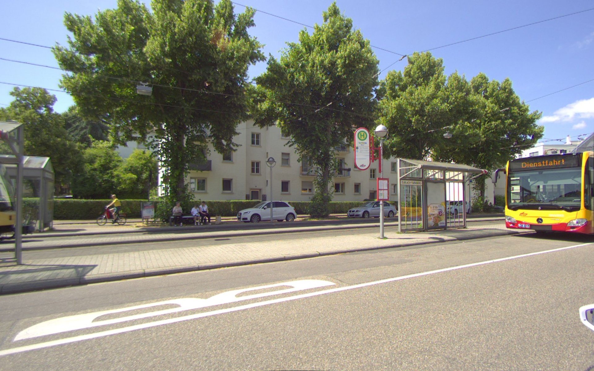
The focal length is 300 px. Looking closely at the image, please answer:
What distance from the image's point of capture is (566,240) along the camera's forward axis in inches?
395

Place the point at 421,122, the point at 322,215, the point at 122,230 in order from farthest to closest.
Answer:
1. the point at 421,122
2. the point at 322,215
3. the point at 122,230

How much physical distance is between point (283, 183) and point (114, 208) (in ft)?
61.2

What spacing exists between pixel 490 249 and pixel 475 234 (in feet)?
11.4

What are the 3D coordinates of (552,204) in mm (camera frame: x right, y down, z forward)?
(8800, 572, 10589)

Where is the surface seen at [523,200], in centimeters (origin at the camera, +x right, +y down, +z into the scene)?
(914, 49, 1244)

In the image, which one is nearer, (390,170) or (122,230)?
(122,230)

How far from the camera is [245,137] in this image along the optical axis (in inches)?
1249

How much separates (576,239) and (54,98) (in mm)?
49434

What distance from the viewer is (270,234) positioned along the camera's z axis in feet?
38.5

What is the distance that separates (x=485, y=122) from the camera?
95.6ft

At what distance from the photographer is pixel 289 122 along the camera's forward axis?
71.3 ft

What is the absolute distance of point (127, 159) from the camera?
1507 inches

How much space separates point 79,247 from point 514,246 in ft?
40.8

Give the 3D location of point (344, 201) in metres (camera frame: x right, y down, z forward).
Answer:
(4.73, 1.38, 32.10)

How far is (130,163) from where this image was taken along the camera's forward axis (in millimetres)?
37984

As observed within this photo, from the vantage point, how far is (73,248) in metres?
8.65

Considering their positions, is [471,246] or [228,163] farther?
[228,163]

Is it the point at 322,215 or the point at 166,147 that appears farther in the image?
the point at 322,215

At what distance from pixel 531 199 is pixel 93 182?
1667 inches

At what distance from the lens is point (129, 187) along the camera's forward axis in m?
37.9

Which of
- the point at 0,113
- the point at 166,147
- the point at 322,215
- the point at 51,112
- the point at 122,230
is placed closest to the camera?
the point at 122,230

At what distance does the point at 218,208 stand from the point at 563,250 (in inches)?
878
